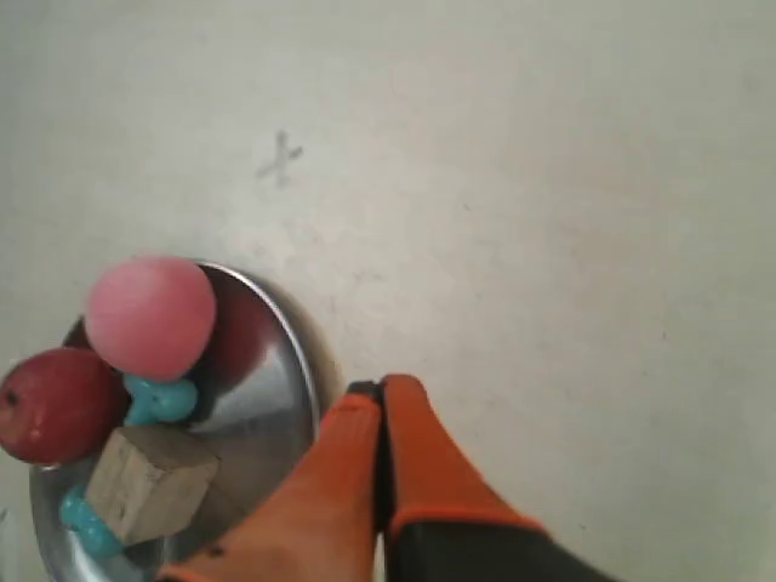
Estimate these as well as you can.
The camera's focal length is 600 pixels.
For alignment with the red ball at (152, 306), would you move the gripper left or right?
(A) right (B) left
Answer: (B) left
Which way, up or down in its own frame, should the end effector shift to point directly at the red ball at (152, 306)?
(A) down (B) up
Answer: (A) down
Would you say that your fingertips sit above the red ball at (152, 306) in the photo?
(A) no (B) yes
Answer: (A) no
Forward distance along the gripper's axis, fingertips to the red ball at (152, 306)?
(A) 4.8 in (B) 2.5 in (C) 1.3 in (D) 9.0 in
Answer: (D) 9.0 in
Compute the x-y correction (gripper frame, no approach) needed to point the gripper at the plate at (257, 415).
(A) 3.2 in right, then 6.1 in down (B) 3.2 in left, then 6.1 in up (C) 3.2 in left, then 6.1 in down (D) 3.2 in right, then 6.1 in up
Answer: (C) 3.2 in left, then 6.1 in down
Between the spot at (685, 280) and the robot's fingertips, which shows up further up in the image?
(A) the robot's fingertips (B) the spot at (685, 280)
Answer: (B) the spot at (685, 280)
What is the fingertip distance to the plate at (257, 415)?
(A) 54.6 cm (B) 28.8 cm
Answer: (B) 28.8 cm
